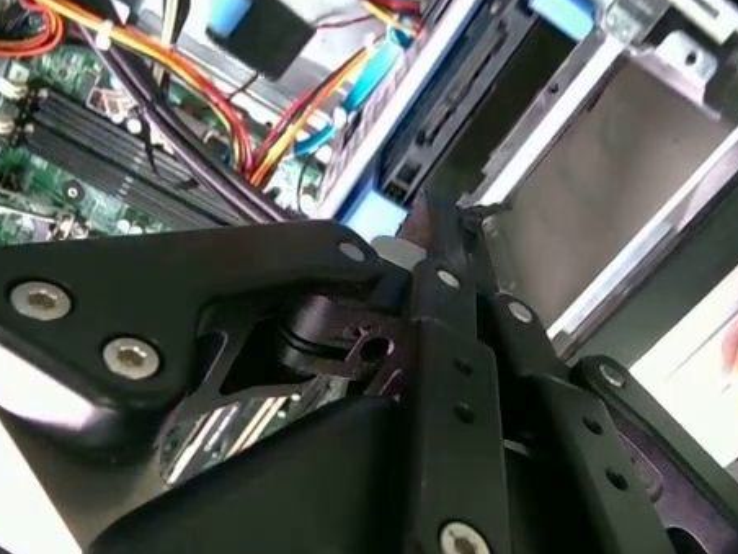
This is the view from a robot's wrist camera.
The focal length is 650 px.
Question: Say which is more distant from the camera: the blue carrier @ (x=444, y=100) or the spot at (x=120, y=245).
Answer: The blue carrier @ (x=444, y=100) is further.

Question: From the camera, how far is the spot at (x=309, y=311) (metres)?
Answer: Roughly 0.108 metres.

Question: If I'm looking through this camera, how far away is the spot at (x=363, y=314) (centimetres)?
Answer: It's 11.0 centimetres away.

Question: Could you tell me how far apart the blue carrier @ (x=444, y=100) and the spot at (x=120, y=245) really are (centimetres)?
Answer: It comes to 11.8 centimetres.

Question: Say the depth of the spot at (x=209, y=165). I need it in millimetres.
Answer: Estimated at 270 millimetres.

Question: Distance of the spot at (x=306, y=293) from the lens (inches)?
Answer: Roughly 4.1 inches.

